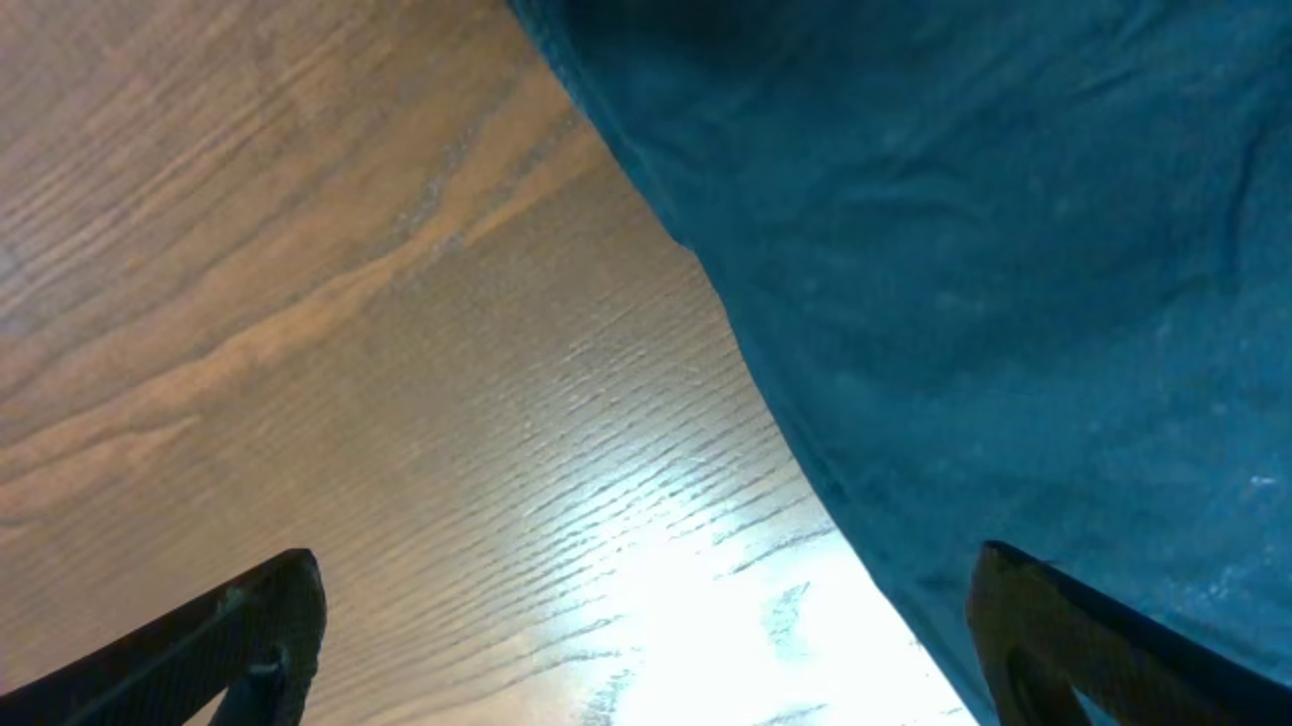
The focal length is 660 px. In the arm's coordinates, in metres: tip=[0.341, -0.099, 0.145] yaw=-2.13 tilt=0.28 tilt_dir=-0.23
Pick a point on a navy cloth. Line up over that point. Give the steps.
Navy cloth: pixel (965, 182)
Going straight down, the gripper lands at: (680, 386)
Gap right in the picture ≈ 0.095 m
Gap up in the picture ≈ 0.074 m
Picture right, in the arm's axes = (cos(yaw), sin(yaw)) = (cos(-2.13), sin(-2.13)) = (-0.531, -0.848)
Picture up, in the arm's axes = (-sin(yaw), cos(yaw)) = (0.848, -0.531)
Move = gap right · picture right + gap up · picture up = 0.095 · (-0.531, -0.848) + 0.074 · (0.848, -0.531) = (0.012, -0.120) m
Goal = tip + move = (0.341, -0.099) + (0.012, -0.120) = (0.353, -0.219) m
Length of the move = √(0.012² + (-0.120)²) = 0.121 m
Lined up already (within 0.02 m)? 0.121 ≥ 0.02, so no
